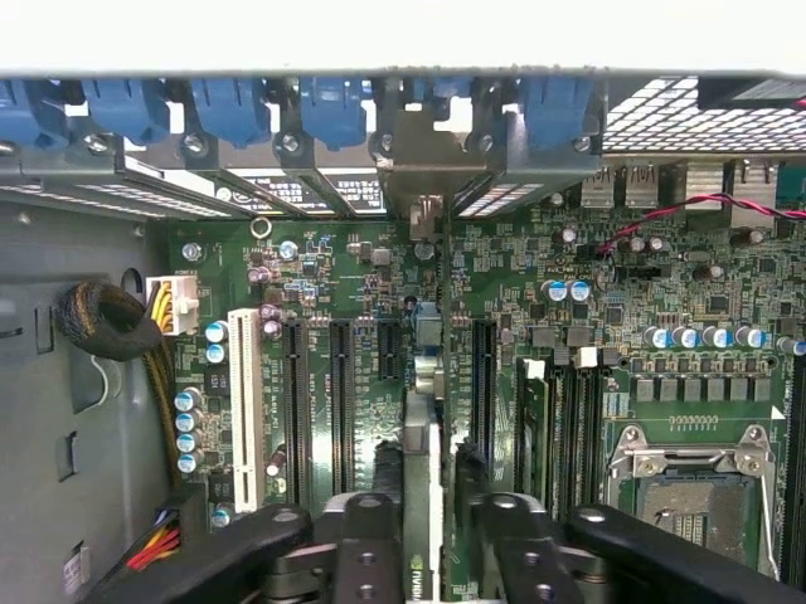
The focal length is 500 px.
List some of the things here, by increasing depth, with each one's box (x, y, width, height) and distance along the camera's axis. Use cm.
- blue plastic clip: [191, 78, 80, 70], 9.0 cm
- blue plastic clip: [520, 76, 73, 74], 9.0 cm
- blue plastic clip: [0, 79, 69, 71], 9.1 cm
- blue plastic clip: [82, 79, 88, 66], 9.1 cm
- blue plastic clip: [300, 78, 66, 73], 9.1 cm
- white expansion slot: [228, 308, 36, 205], 20.4 cm
- cylindrical capacitor: [204, 321, 24, 23], 20.9 cm
- cylindrical capacitor: [542, 281, 26, 21], 21.0 cm
- cylindrical capacitor: [701, 326, 29, 23], 21.1 cm
- cylindrical capacitor: [734, 326, 29, 23], 21.1 cm
- cylindrical capacitor: [174, 386, 28, 25], 21.1 cm
- cylindrical capacitor: [175, 409, 27, 24], 21.2 cm
- cylindrical capacitor: [671, 326, 27, 23], 21.2 cm
- cylindrical capacitor: [644, 326, 26, 23], 21.2 cm
- cylindrical capacitor: [178, 449, 26, 24], 21.3 cm
- cylindrical capacitor: [266, 444, 20, 33], 21.4 cm
- black memory slot: [471, 320, 26, 144], 21.4 cm
- black memory slot: [330, 320, 25, 175], 21.6 cm
- cylindrical capacitor: [777, 337, 29, 19], 21.6 cm
- black memory slot: [282, 321, 30, 186], 21.8 cm

